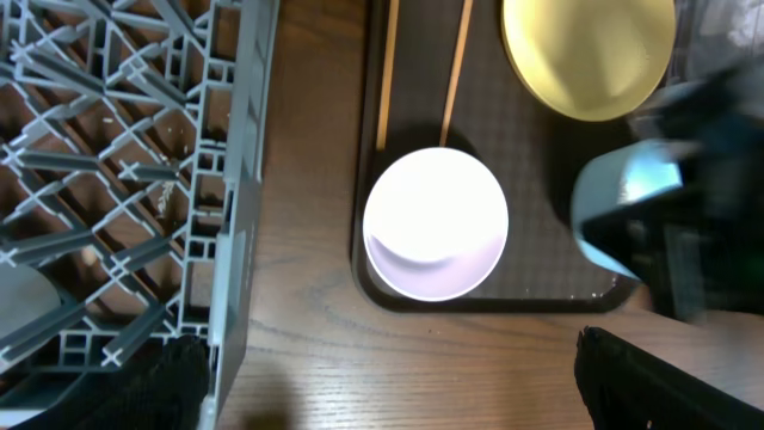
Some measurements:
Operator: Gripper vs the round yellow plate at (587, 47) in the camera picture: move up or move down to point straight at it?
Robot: up
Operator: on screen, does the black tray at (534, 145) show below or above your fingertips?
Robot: above
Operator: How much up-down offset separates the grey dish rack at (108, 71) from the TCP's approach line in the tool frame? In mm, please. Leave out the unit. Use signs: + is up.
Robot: +45
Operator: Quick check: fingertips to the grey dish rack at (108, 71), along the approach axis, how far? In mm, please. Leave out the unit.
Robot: 216
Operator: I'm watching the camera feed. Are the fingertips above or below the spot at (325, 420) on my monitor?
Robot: above
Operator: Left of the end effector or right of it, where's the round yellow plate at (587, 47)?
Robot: right
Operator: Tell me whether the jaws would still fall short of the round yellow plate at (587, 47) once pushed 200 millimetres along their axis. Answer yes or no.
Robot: yes
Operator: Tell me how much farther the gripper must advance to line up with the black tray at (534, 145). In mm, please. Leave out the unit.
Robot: 290
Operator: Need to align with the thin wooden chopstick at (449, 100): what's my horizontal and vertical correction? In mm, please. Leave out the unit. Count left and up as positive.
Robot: -57, +12
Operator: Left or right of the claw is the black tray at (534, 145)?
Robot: right
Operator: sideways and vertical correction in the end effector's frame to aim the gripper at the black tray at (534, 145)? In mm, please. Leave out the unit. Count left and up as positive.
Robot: -142, -30
